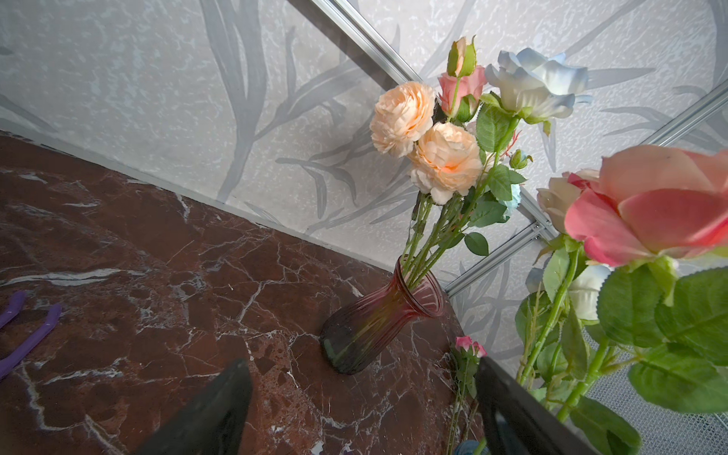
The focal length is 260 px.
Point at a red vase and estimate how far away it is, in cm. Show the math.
Location: (378, 319)
Opposite edges: (323, 353), (434, 277)
Apparent size = √((434 - 323)² + (353 - 277)²) = 135 px
Real size ≈ 22.7 cm
Depth = focal length · real size / apparent size = 260 · 22.7 / 135 = 43.7 cm
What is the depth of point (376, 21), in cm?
39.2
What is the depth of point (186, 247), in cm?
41.3
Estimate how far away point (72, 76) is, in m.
0.36
